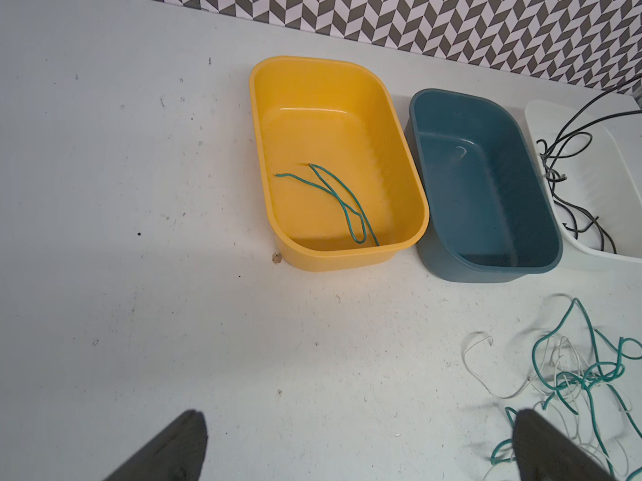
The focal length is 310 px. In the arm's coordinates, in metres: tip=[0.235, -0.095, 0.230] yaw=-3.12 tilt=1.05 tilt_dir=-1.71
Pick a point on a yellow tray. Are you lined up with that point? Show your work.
Yellow tray: pixel (325, 121)
Spot straight below the gripper: (283, 446)
Gap right in the image: about 0.020 m
Gap up in the image: about 0.363 m
Image right, in the arm's axes = (cos(yaw), sin(yaw)) = (cos(-3.12), sin(-3.12)) = (-1.000, -0.022)
Image up, in the arm's axes = (-sin(yaw), cos(yaw)) = (0.022, -1.000)
Move = gap right * image right + gap up * image up = 0.020 * (-1.000, -0.022) + 0.363 * (0.022, -1.000) = (-0.012, -0.363) m
New position = tip + move = (0.235, -0.095) + (-0.012, -0.363) = (0.223, -0.458) m
Length of the move = sqrt((-0.012)^2 + (-0.363)^2) = 0.363 m
Lined up (within 0.02 m)? 0.363 >= 0.02, so no
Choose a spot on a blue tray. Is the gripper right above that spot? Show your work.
Blue tray: pixel (491, 237)
Spot straight below the gripper: (283, 446)
Gap right in the image: about 0.250 m
Gap up in the image: about 0.224 m
Image right, in the arm's axes = (cos(yaw), sin(yaw)) = (cos(-3.12), sin(-3.12)) = (-1.000, -0.022)
Image up, in the arm's axes = (-sin(yaw), cos(yaw)) = (0.022, -1.000)
Move = gap right * image right + gap up * image up = 0.250 * (-1.000, -0.022) + 0.224 * (0.022, -1.000) = (-0.245, -0.230) m
New position = tip + move = (0.235, -0.095) + (-0.245, -0.230) = (-0.010, -0.325) m
Length of the move = sqrt((-0.245)^2 + (-0.230)^2) = 0.336 m
Lined up (within 0.02 m)? 0.336 >= 0.02, so no
